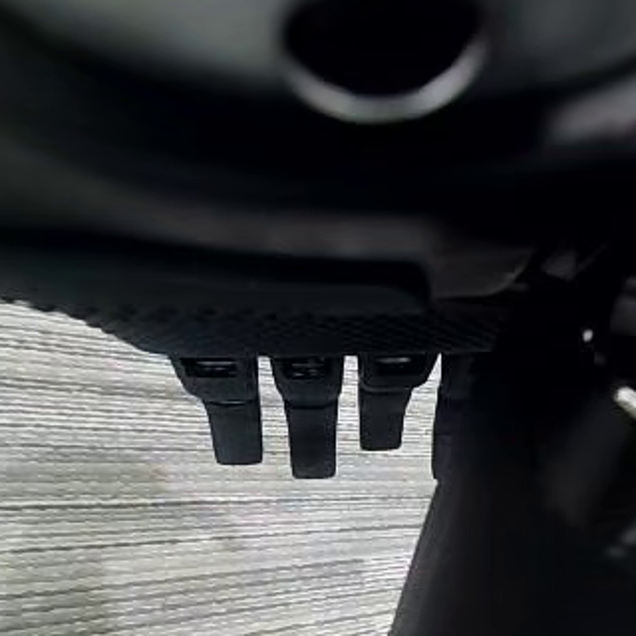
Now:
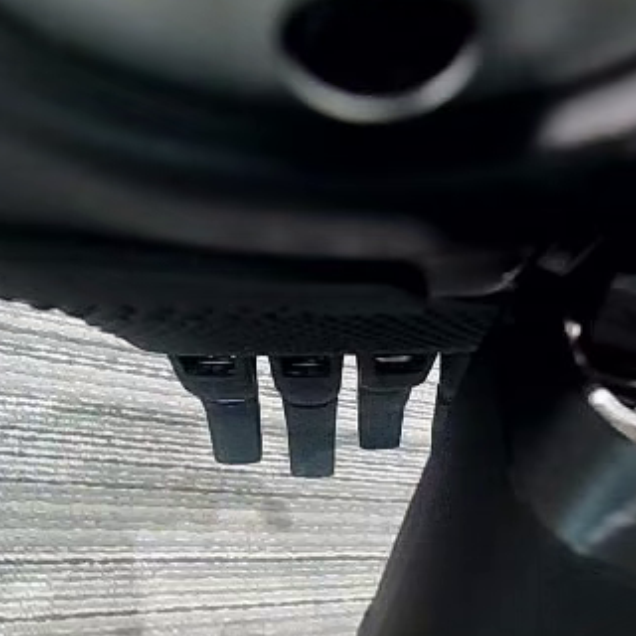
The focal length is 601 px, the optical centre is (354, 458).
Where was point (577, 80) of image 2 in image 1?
on the gripper
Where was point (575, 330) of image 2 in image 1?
on the gripper
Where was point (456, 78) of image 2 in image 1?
on the gripper
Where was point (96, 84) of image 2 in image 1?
on the gripper
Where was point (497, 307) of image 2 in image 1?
on the gripper
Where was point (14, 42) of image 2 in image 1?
on the gripper
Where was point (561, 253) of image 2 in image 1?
on the gripper
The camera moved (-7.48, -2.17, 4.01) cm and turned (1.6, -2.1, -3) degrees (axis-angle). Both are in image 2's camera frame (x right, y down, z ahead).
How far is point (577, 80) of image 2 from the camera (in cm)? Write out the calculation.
Match in image 1: it moves with the camera, so can't triangulate
Depth by eye: about 4.6 cm
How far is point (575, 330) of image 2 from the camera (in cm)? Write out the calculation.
Match in image 1: it moves with the camera, so can't triangulate
Depth by eye: about 5.9 cm
